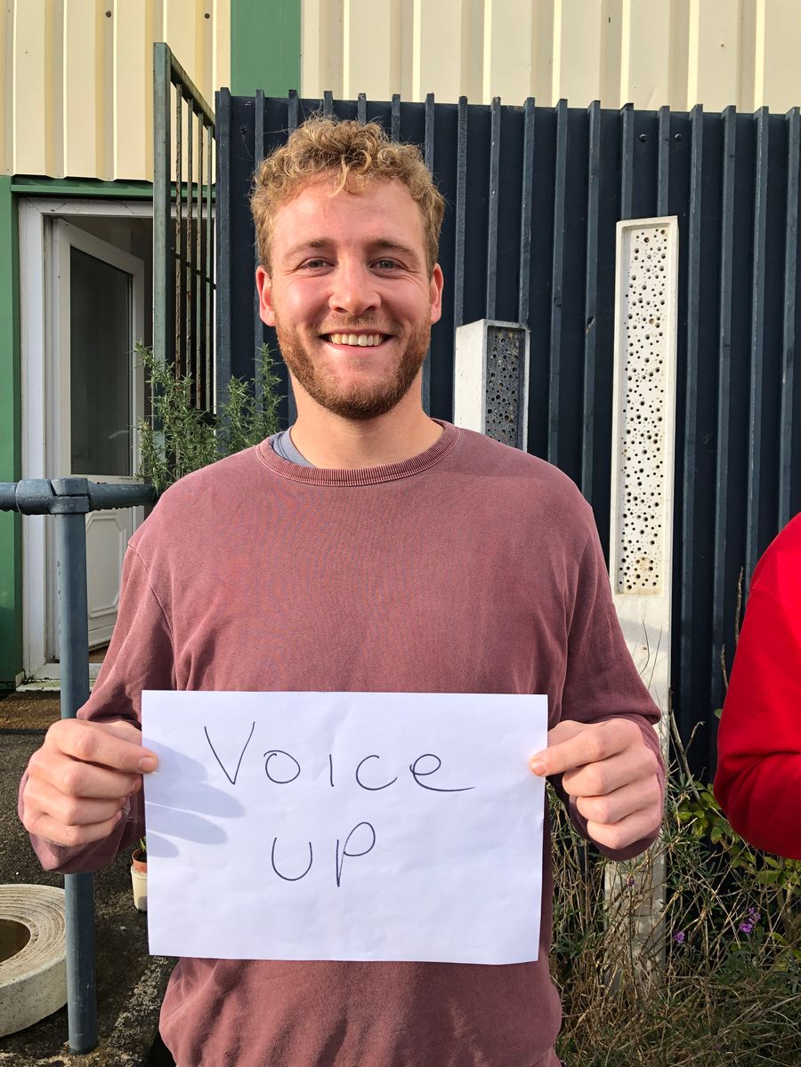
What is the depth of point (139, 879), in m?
2.834
